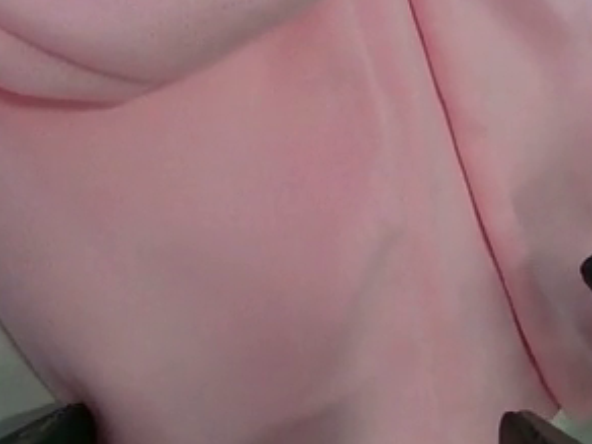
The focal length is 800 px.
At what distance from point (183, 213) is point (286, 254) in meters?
0.028

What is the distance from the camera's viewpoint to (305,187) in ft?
0.621

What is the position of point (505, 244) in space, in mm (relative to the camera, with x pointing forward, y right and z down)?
(252, 67, 7)

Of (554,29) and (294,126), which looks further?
(554,29)

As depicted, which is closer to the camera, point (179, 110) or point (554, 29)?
point (179, 110)

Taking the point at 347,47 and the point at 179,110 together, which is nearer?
the point at 179,110

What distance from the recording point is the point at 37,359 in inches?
5.66

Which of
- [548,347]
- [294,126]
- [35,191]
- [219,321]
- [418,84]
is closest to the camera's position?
[35,191]

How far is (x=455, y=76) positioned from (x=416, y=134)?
0.081ft

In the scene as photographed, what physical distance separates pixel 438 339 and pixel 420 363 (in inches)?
0.58

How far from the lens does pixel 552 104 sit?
10.97 inches

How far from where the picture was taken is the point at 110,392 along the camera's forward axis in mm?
148

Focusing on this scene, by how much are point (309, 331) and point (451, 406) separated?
0.066m

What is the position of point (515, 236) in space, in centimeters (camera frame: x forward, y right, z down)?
(25.6, 7.1, 0.5)

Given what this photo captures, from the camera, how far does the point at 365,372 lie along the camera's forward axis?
196mm

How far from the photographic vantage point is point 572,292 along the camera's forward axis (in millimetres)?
275

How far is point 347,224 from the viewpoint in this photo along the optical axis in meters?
0.196

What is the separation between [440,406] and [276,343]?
0.068 meters

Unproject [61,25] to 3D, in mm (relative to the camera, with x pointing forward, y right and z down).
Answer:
(135, -38, -31)

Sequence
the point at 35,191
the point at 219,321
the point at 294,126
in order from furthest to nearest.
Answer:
the point at 294,126 → the point at 219,321 → the point at 35,191

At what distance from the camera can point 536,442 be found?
118 millimetres

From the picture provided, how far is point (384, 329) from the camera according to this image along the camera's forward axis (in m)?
0.202

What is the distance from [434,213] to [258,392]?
0.273ft
